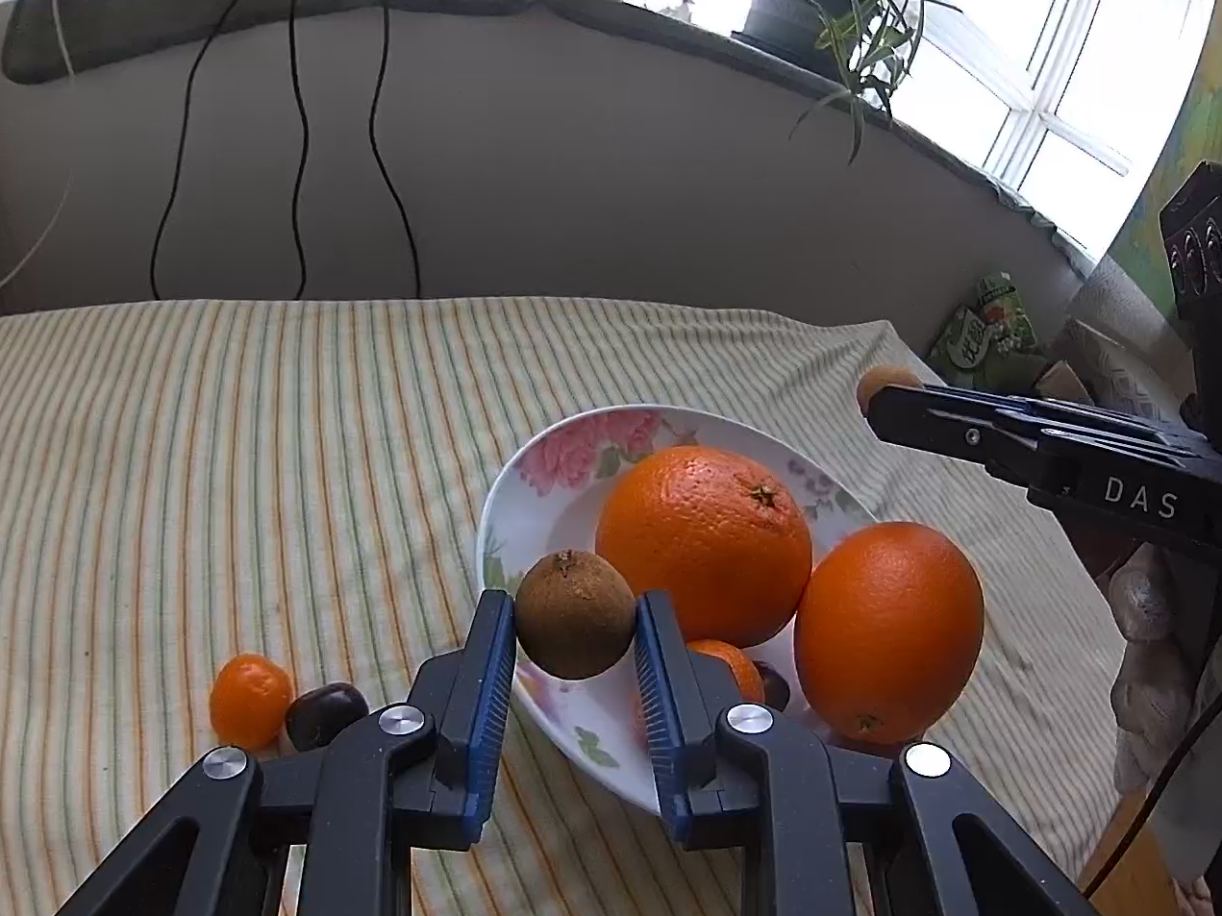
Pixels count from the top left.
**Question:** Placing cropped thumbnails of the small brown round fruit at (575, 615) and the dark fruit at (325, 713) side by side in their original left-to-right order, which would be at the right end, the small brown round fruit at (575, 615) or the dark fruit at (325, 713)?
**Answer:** The small brown round fruit.

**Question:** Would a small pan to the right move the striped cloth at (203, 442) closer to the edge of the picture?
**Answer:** Yes.

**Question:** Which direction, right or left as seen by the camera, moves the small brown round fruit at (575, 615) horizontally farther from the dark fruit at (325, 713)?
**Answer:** Right.

